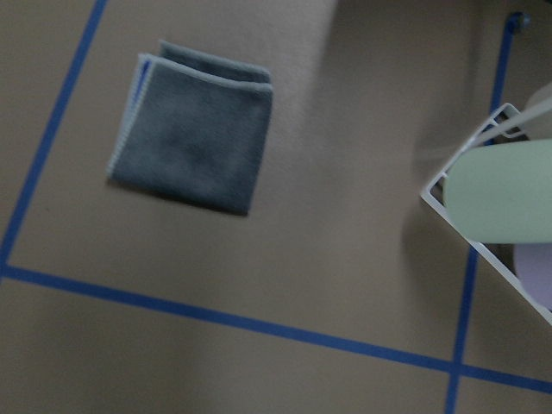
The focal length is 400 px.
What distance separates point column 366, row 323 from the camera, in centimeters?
About 35.2 cm from the camera.

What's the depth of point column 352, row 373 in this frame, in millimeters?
Roughly 343 mm from the viewpoint.

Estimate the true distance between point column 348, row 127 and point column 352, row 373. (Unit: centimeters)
I get 22.2 cm.

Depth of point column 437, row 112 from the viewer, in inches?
It's 15.5 in away.

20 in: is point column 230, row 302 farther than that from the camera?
No

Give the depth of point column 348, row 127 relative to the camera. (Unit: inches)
It's roughly 14.9 in from the lens.

